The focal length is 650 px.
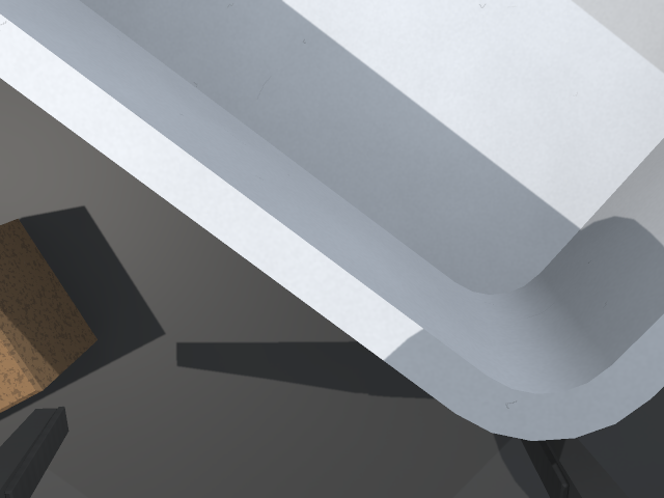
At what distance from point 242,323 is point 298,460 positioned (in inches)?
1.48

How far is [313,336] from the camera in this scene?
15.1cm

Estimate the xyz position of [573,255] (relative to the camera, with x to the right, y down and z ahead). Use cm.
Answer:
(4.8, 0.1, 13.2)

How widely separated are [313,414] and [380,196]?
0.056 m

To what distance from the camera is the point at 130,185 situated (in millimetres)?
145

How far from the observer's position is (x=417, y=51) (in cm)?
13.1

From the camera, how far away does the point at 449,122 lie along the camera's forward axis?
134 mm

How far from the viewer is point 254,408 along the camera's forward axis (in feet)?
0.516

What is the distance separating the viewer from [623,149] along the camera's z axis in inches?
5.22

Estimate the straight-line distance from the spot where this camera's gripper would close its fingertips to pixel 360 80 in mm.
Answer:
69

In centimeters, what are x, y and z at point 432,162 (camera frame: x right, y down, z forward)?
(2.1, -1.8, 13.6)

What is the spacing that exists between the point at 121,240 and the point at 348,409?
0.066m

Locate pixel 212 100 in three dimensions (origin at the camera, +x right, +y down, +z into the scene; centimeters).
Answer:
(-2.5, -3.1, 13.6)

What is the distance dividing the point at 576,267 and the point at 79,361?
116mm

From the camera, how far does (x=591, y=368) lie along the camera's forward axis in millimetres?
99

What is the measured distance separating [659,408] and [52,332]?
0.136m

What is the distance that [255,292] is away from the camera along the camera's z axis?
15.0 centimetres

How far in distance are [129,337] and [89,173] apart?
0.040 metres

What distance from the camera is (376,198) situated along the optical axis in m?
0.139
